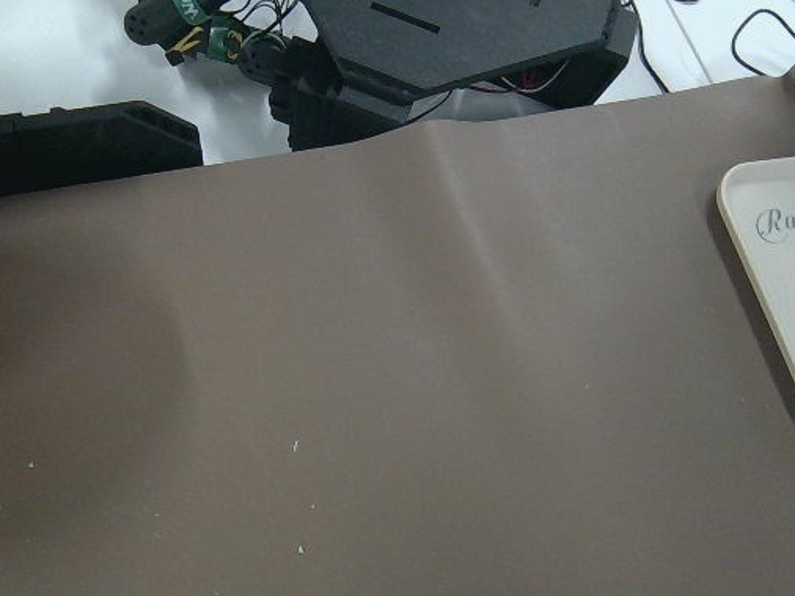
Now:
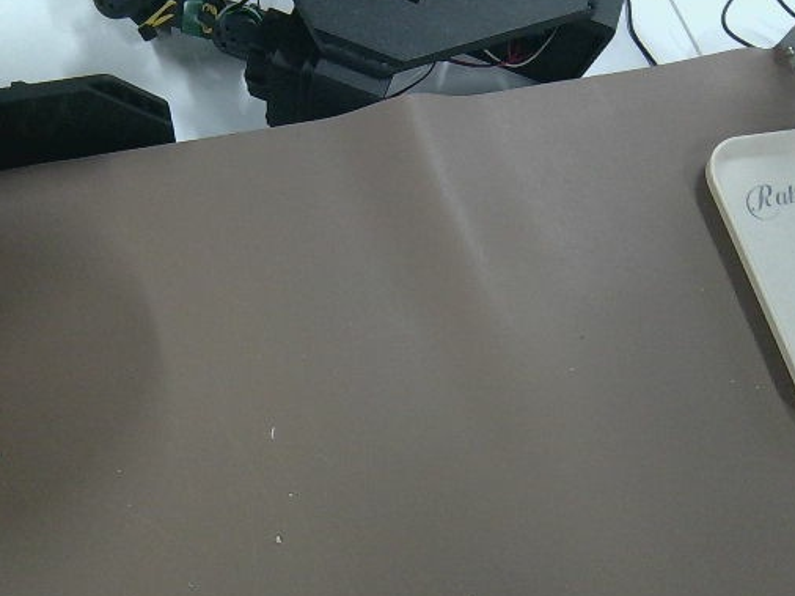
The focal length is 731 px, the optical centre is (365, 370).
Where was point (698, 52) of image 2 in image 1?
[709, 80]
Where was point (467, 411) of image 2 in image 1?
[484, 427]
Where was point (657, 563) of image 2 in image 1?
[669, 578]
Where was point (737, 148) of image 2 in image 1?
[747, 173]
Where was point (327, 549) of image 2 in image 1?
[348, 560]
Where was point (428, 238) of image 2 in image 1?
[446, 259]
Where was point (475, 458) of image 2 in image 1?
[491, 473]
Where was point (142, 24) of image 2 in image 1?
[169, 50]
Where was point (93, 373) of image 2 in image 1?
[123, 387]
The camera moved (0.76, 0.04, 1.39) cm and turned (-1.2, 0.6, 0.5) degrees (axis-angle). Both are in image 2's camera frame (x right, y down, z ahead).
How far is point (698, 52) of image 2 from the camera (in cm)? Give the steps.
Match in image 1: (709, 80)
Lens distortion: small
With the camera's turn undone = (709, 80) rotated by (1.2, -0.6, -0.5) degrees = (700, 61)
Shift in y = 61 - 52 = 9 px, too small to triangulate
Depth by eye ≈ 71.9 cm
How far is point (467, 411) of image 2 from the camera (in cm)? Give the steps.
Match in image 1: (484, 427)
Lens distortion: small
With the camera's turn undone = (484, 427) rotated by (1.2, -0.6, -0.5) degrees = (476, 411)
Shift in x = 476 - 467 = 9 px, too small to triangulate
Depth by eye ≈ 43.7 cm
